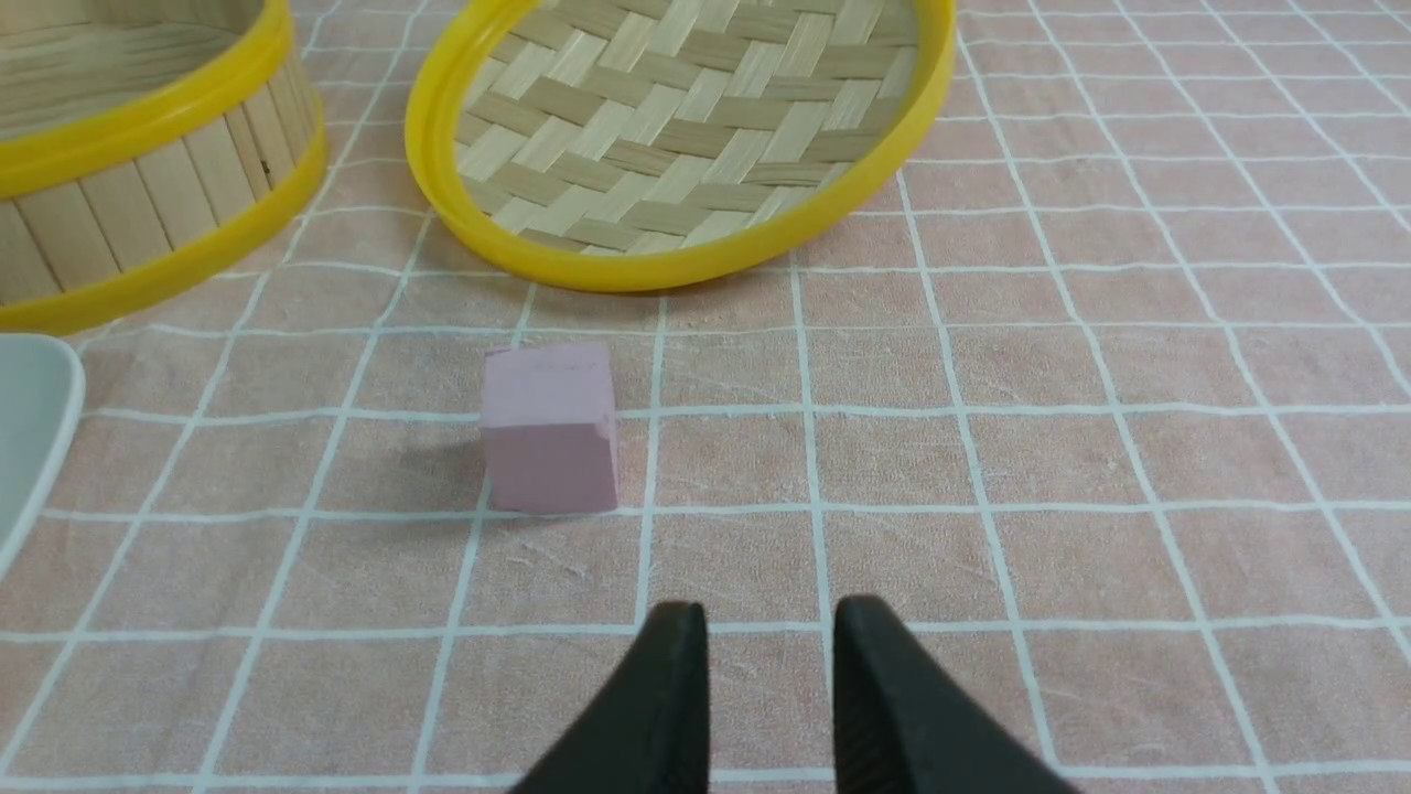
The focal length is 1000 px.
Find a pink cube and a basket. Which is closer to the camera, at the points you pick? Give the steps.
Pink cube: at (546, 393), depth ≈ 26.8 cm
Basket: at (648, 136), depth ≈ 41.6 cm
Compare the depths: 26.8 < 41.6
Closer: pink cube
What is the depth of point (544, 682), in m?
0.243
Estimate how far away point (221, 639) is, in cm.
25.3
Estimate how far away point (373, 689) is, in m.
0.242
